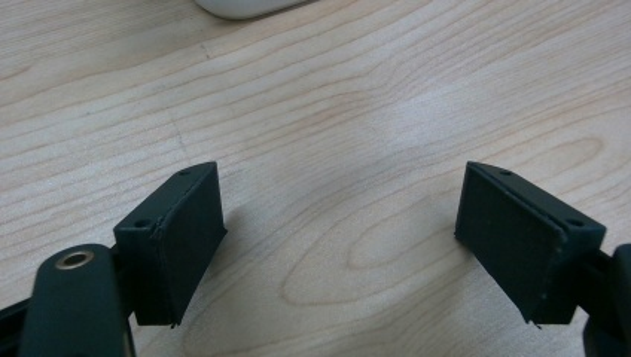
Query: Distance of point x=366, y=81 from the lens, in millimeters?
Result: Roughly 130 millimeters from the viewpoint.
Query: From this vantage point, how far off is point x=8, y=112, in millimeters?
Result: I'd say 123 millimeters.
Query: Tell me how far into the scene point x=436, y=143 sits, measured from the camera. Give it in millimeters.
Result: Looks like 117 millimeters.
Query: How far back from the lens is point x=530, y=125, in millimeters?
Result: Looks like 120 millimeters.
